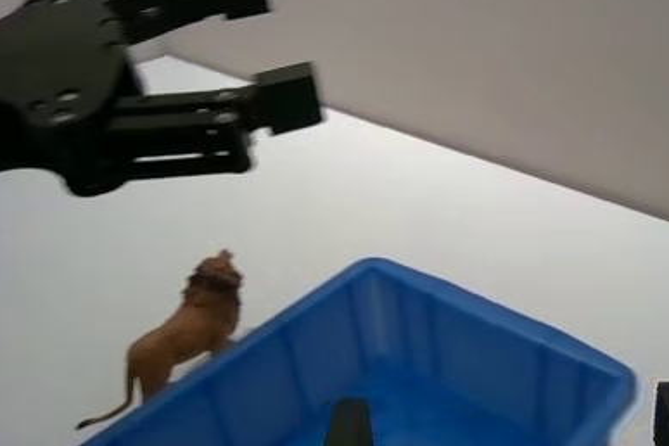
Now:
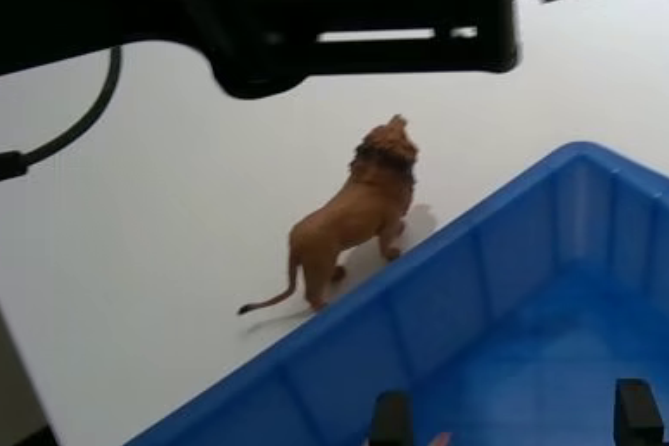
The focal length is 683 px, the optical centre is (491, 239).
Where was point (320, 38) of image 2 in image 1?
[134, 160]
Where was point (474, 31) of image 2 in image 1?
[227, 153]
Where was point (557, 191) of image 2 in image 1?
[354, 297]
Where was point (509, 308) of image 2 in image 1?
[323, 400]
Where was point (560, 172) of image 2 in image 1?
[355, 281]
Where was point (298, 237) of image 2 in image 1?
[135, 352]
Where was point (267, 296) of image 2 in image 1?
[105, 411]
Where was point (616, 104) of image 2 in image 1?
[418, 239]
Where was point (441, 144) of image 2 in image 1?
[270, 280]
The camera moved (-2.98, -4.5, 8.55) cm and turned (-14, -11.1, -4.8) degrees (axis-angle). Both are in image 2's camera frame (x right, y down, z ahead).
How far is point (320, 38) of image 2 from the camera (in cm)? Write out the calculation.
In image 1: (134, 160)
Lens distortion: small
Corrected for the turn = (134, 160) rotated by (14, 11.1, 4.8) degrees = (287, -29)
Shift in y = -29 − 38 = -67 px
Pixels from centre = -29 − 239 = -268 px
Depth = (focal length × move down − pixels from centre × move ahead) / shift = (683 × (-4.5) − (-268) × 8.55) / (-67) = (-3073.5 − (-2291.4)) / (-67) = -782.1 / (-67) = 11.7 cm
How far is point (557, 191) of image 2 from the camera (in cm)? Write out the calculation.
In image 1: (354, 297)
Lens distortion: small
Corrected for the turn = (354, 297) rotated by (14, 11.1, 4.8) degrees = (491, 123)
Shift in y = 123 − 191 = -68 px
Pixels from centre = 123 − 239 = -116 px
Depth = (focal length × move down − pixels from centre × move ahead) / shift = (683 × (-4.5) − (-116) × 8.55) / (-68) = (-3073.5 − (-991.8)) / (-68) = -2081.7 / (-68) = 30.6 cm
